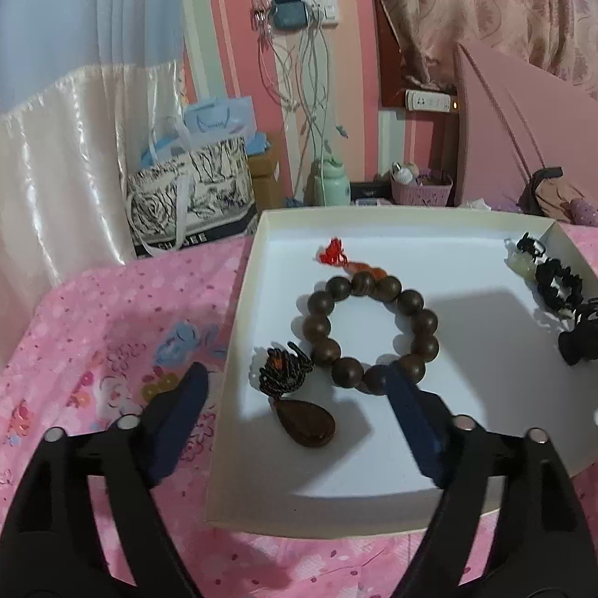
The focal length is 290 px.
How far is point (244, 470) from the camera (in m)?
0.135
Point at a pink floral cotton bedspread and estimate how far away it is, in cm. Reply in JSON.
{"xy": [115, 337], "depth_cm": 20.1}
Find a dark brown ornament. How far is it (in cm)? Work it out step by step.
Location: (347, 372)
Edge pixels: (331, 372), (363, 372)
Apparent size = 363 - 331 = 32 px
Physical size: about 1.9 cm
Distance = focal length * physical size / apparent size = 290 * 1.9 / 32 = 17.2 cm
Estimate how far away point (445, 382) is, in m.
0.159
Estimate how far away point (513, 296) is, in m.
0.195
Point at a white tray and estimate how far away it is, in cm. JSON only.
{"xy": [498, 368], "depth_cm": 15.7}
